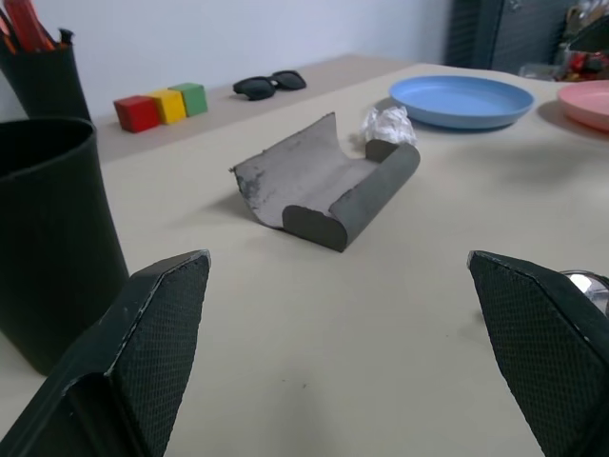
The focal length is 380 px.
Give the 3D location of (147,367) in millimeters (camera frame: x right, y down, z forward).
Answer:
(-27, 24, 65)

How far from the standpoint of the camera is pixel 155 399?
68mm

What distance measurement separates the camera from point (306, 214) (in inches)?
10.98

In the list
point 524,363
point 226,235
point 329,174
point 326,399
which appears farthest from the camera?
point 329,174

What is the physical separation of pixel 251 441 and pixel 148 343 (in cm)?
11.9

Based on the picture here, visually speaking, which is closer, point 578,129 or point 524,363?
point 524,363

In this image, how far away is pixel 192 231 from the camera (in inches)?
11.87

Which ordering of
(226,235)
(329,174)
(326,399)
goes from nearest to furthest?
(326,399), (226,235), (329,174)

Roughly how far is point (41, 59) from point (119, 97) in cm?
18.9

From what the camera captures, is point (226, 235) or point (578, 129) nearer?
point (226, 235)

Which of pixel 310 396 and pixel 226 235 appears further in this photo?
pixel 226 235

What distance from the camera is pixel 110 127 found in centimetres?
54.6

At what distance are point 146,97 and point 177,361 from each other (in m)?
0.534

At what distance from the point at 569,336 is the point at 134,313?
75 millimetres

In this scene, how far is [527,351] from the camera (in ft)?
0.249

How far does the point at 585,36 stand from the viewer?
1.060ft

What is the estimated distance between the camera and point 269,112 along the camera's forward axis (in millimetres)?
565

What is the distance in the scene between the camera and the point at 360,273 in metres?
0.252

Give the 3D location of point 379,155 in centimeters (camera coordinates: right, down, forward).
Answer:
(7.8, -7.8, 39.0)

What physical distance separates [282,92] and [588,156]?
1.527 ft

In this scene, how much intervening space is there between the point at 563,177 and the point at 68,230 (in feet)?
1.330

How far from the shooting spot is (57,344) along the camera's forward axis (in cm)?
18.4

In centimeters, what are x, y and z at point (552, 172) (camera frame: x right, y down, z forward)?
(24.6, -5.7, 36.7)
